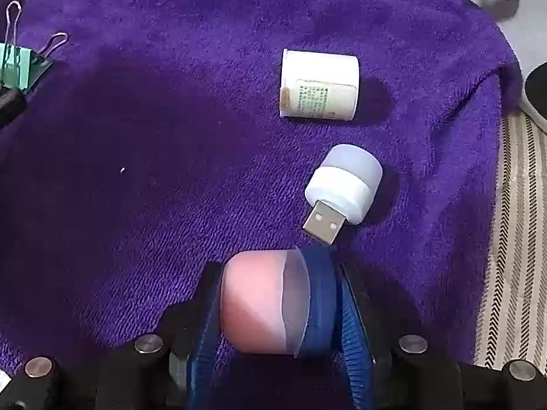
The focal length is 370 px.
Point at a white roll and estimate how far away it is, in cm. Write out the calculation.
Pixel: (318, 83)
Endpoints: (280, 83), (359, 89)
Apparent span = √((359 - 280)² + (89 - 83)²) = 79 px
Physical span ≈ 3.1 cm
Distance = focal length × physical span / apparent span = 370 × 3.1 / 79 = 14.5 cm
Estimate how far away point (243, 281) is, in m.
0.108
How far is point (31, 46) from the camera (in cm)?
19.8
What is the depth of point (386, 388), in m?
0.066
